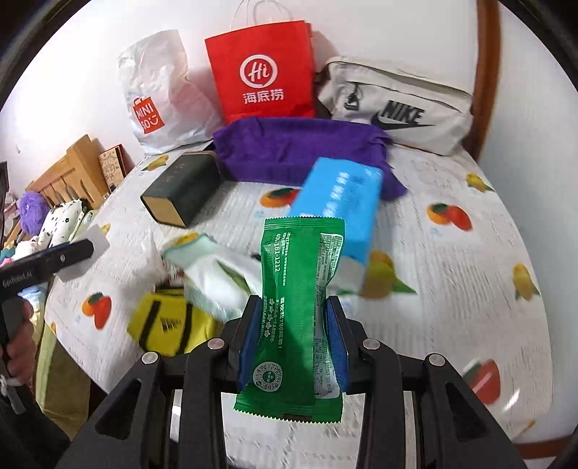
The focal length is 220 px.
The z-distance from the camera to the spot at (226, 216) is 31 cm.
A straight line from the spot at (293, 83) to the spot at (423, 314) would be 50 cm long.
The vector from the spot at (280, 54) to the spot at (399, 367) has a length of 53 cm.
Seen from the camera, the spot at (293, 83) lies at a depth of 40 cm.
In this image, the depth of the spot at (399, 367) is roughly 6 cm.
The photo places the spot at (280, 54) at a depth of 34 cm.
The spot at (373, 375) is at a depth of 6 cm.
